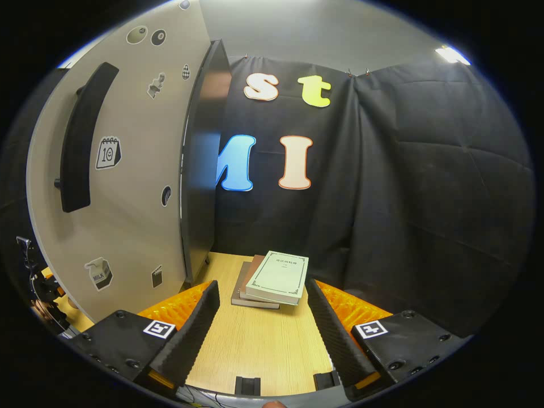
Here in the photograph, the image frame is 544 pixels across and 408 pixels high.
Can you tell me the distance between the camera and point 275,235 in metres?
0.841

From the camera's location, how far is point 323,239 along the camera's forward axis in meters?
0.838

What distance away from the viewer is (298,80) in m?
0.767

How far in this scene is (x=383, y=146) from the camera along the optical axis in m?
0.634

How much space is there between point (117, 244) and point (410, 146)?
87.9 cm

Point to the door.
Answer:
[127,186]

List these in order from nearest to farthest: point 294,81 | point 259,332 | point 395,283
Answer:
point 259,332
point 395,283
point 294,81

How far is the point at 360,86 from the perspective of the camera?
2.335ft

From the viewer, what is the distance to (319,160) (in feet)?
2.656

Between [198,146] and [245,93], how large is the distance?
23.07 inches

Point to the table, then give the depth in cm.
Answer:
(258,345), 30.0 cm

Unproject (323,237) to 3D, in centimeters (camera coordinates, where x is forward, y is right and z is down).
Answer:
(83.7, 25.3, 18.4)

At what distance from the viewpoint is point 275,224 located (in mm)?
834

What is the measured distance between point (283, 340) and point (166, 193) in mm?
465

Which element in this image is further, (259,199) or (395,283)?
(259,199)

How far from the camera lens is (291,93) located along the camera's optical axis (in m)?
0.770

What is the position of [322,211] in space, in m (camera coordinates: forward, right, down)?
(0.829, 0.237, 0.040)

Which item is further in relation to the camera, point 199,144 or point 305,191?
point 305,191

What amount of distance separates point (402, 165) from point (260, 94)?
74.7 centimetres
